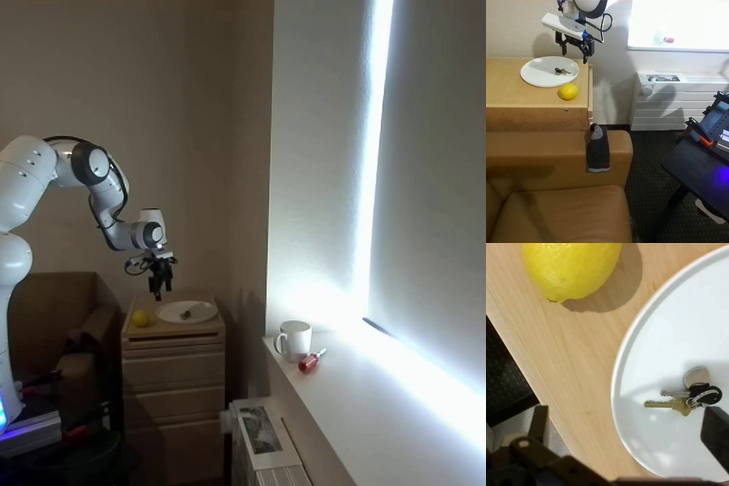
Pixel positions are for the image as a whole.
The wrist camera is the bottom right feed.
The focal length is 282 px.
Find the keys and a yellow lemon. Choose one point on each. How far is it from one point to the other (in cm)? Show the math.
Keys: at (684, 394), depth ≈ 28.5 cm
Yellow lemon: at (573, 267), depth ≈ 18.7 cm
Gap in the image plane ≈ 14.2 cm
Depth gap = 28.5 − 18.7 = 9.8 cm
Total distance = √(gap in the image plane² + depth gap²) = √(14.2² + 9.8²) = 17.3 cm
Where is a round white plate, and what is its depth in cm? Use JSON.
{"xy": [728, 335], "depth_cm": 28.0}
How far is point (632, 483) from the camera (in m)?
0.095
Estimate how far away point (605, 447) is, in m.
0.318
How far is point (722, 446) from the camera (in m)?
0.140
